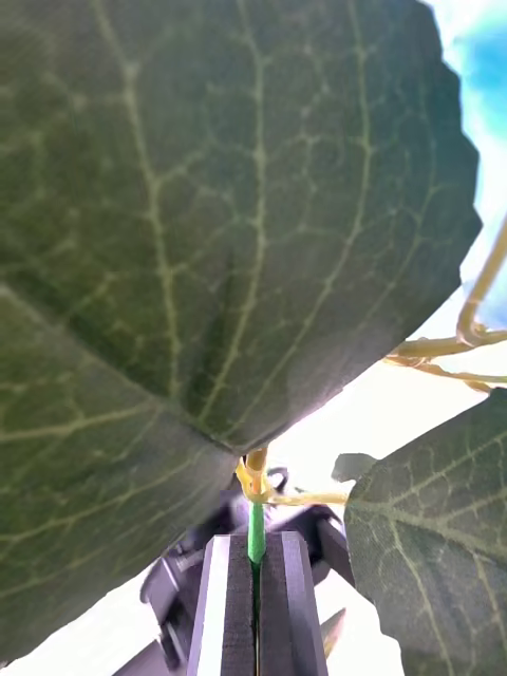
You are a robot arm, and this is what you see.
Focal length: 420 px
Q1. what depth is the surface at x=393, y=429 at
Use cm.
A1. 80.8 centimetres.

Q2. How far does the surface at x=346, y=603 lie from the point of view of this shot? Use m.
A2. 0.561 metres.

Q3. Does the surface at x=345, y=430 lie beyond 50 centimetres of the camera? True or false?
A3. True.

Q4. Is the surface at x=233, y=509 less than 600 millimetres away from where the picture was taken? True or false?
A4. True.

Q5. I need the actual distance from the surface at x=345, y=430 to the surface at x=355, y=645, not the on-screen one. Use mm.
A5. 376 millimetres.

